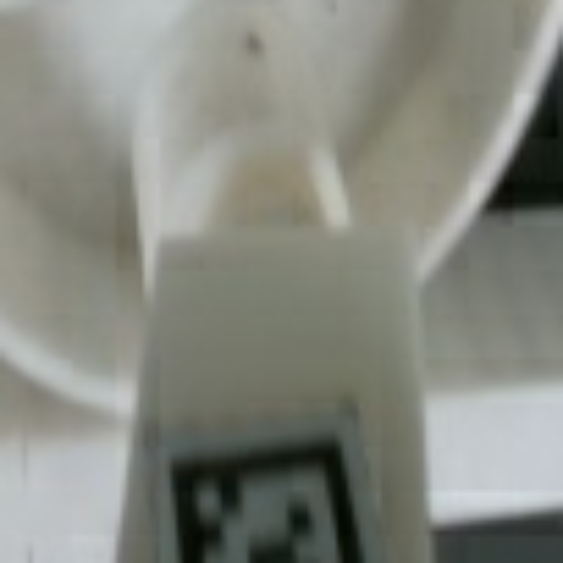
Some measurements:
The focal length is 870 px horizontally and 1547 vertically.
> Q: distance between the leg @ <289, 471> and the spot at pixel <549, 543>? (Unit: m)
~0.162 meters
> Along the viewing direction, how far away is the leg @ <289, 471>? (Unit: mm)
~95 millimeters
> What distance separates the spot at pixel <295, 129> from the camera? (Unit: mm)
~129 millimeters
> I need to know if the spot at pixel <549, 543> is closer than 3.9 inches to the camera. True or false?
False
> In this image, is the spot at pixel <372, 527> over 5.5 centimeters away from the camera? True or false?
True
